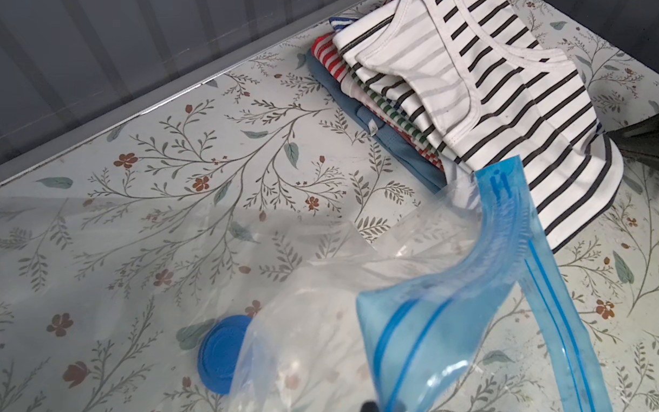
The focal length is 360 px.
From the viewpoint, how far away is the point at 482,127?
1.054 feet

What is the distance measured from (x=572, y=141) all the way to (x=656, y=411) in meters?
0.230

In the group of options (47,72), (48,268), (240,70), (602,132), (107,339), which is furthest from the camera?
(240,70)

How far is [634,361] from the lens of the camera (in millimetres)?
277

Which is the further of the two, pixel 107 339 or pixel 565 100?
pixel 565 100

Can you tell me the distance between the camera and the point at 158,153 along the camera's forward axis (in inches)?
15.08

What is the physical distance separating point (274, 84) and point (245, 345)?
0.274 meters

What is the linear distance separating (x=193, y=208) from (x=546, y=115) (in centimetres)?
34.9

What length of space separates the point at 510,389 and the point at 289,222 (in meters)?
0.230

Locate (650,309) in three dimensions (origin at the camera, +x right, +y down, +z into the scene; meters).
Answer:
(0.298, 0.090, 0.299)

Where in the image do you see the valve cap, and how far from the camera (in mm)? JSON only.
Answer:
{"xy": [224, 353], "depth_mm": 277}

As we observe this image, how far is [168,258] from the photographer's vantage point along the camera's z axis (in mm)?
328

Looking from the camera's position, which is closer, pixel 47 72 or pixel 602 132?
pixel 602 132

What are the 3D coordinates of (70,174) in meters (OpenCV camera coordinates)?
(-0.232, -0.027, 0.370)

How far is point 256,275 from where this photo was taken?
12.60 inches

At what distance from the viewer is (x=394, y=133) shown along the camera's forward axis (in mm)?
380

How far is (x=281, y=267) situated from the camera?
324 millimetres

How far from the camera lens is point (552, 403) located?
0.871 feet
